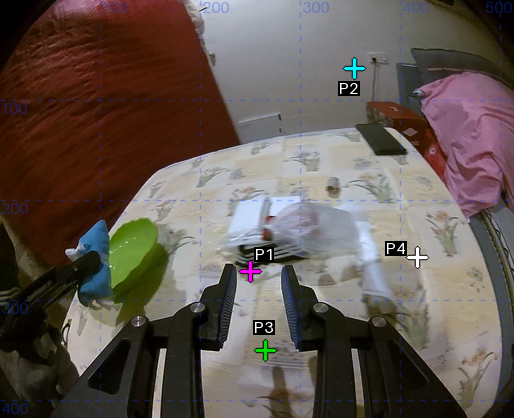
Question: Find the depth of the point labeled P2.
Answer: 110 cm

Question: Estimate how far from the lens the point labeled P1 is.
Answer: 24 cm

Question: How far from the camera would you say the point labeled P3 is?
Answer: 17 cm

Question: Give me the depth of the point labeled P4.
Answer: 17 cm

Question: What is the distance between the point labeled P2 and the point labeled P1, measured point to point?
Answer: 171 cm

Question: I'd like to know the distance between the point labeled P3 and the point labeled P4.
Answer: 20 cm

